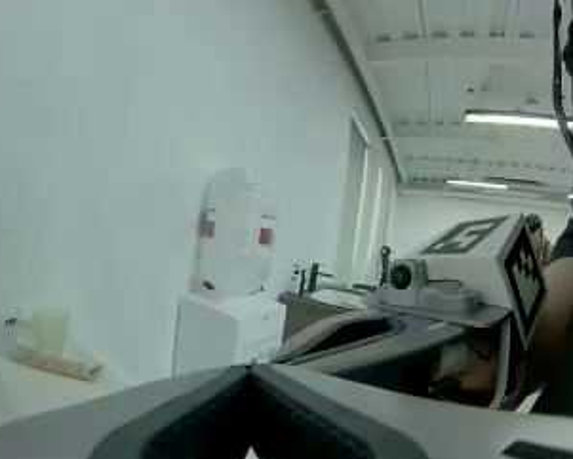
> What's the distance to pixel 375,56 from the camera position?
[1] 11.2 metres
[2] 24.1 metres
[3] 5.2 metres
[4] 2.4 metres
4
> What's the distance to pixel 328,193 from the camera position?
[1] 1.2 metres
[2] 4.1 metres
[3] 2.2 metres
3
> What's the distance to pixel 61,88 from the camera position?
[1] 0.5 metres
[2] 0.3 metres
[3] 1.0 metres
1
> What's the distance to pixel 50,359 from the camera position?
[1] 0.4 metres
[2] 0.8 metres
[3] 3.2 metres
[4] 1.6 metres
1
